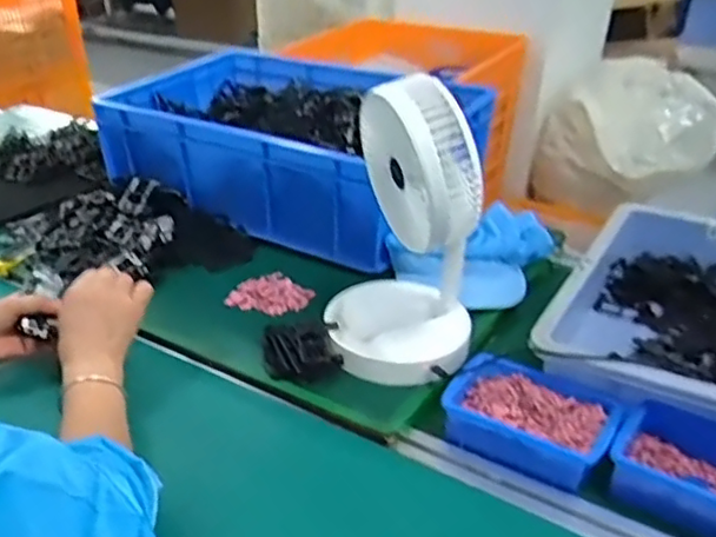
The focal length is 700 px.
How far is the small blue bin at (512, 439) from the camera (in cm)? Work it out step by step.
Edge pixels: (447, 384), (606, 452)
Physical size ≈ 17.0 cm
Size in pixels = √((606 − 447)² + (452 − 384)²) = 173 px
Depth = focal length × physical size ÷ size in pixels = 700 × 17.0 ÷ 173 = 68.8 cm
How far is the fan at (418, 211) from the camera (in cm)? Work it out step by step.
Edge pixels: (421, 73), (392, 386)
Physical size ≈ 32.5 cm
Size in pixels = √((421 − 392)² + (386 − 73)²) = 314 px
Depth = focal length × physical size ÷ size in pixels = 700 × 32.5 ÷ 314 = 72.5 cm
